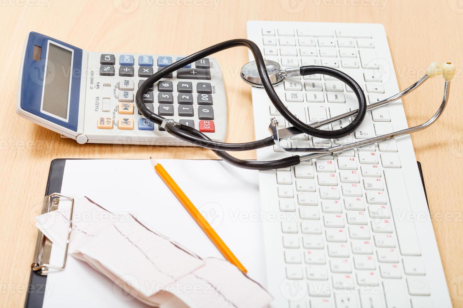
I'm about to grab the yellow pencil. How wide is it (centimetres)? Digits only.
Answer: 0.7
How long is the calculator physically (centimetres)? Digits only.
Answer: 20.1
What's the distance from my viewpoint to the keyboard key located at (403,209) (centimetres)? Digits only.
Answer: 48.2
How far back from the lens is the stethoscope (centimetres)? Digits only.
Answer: 51.4
